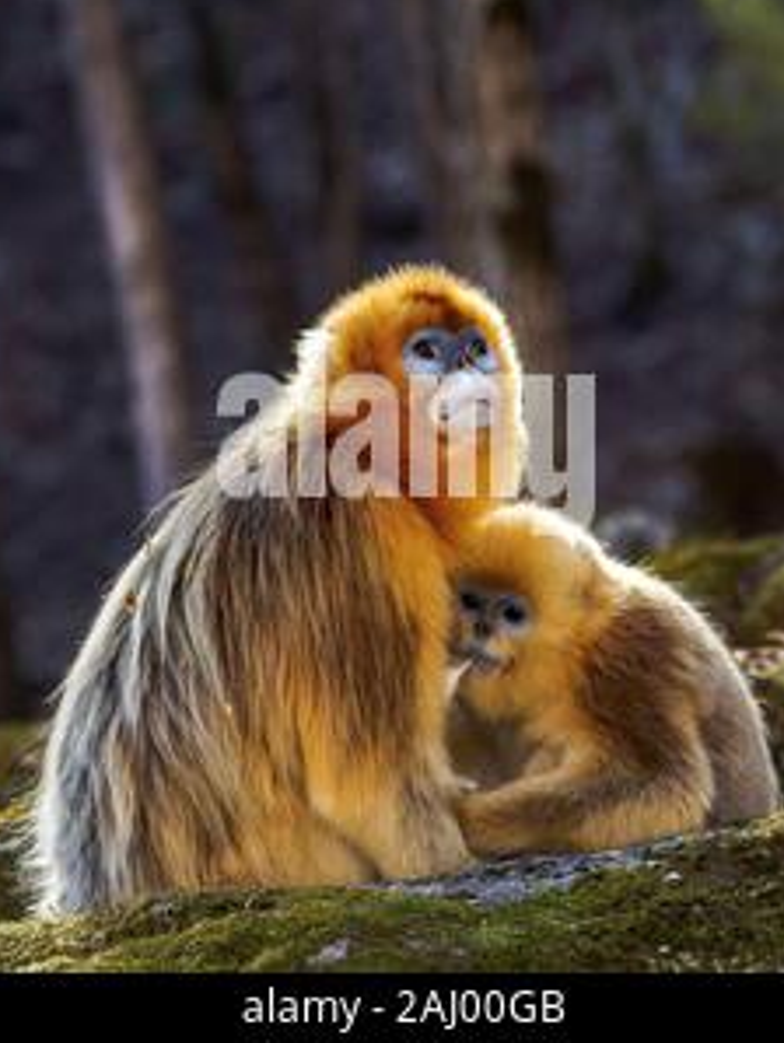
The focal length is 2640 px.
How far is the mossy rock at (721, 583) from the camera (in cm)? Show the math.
Edge pixels: (650, 555), (743, 608)
Physical size ≈ 30.6 cm
Size in pixels = √((743 − 650)² + (608 − 555)²) = 107 px
Depth = focal length × physical size / size in pixels = 2640 × 30.6 / 107 = 755.0 cm
